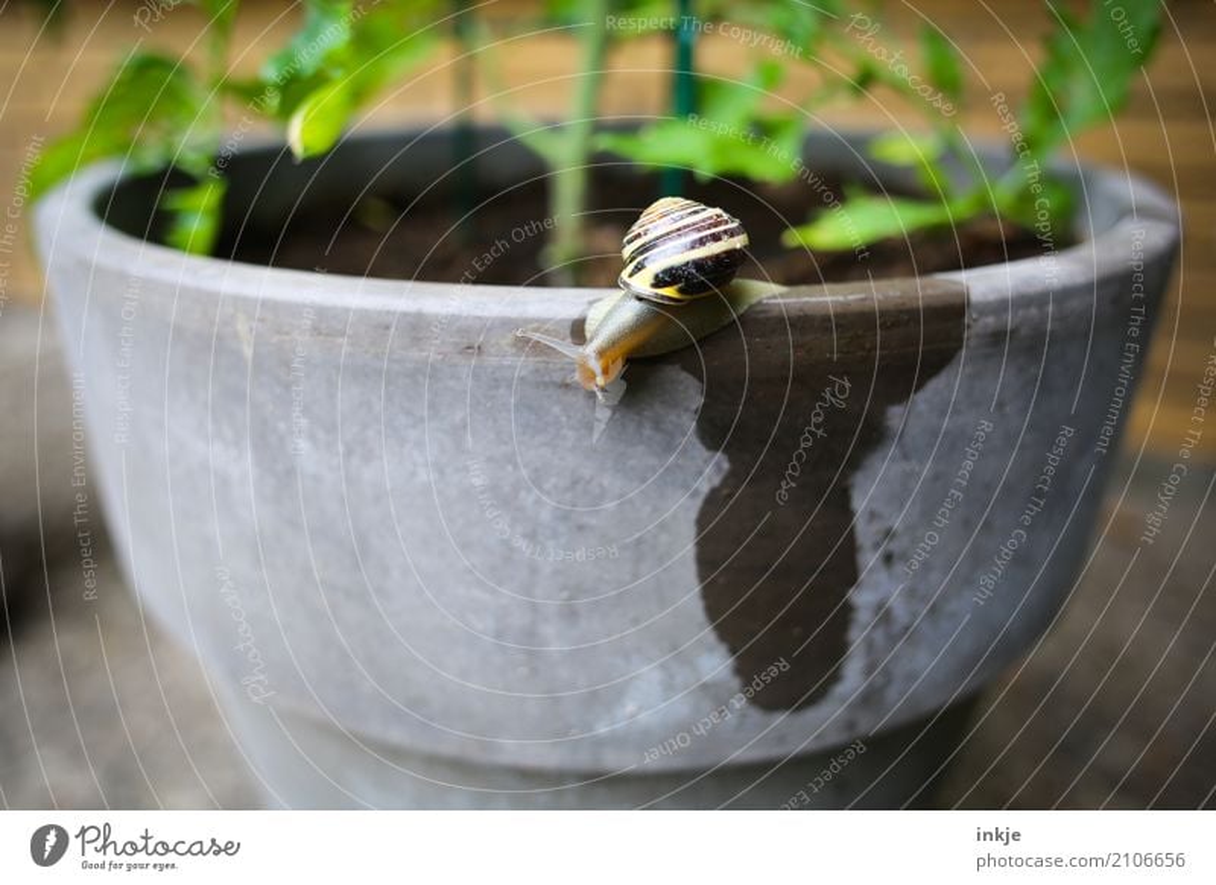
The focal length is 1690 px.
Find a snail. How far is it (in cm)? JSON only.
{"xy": [665, 291], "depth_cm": 30.3}
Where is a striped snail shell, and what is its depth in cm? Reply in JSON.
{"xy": [681, 251], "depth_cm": 30.3}
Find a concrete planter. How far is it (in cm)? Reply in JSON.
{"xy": [613, 554], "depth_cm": 31.5}
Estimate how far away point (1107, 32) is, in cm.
40.2
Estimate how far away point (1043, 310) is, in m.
0.32
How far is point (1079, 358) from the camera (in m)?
0.33
